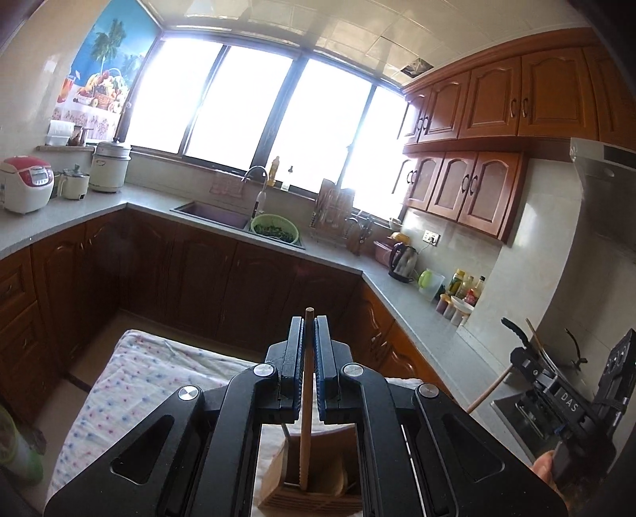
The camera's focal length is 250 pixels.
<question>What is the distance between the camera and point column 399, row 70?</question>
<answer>Approximately 139.0 cm.</answer>
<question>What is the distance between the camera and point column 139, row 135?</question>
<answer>Approximately 156.5 cm.</answer>
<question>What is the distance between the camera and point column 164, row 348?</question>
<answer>Approximately 43.4 cm.</answer>
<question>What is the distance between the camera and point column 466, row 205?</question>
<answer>Approximately 101.7 cm.</answer>
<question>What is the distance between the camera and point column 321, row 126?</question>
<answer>Approximately 179.2 cm.</answer>
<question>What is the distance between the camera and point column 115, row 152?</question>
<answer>Approximately 102.7 cm.</answer>
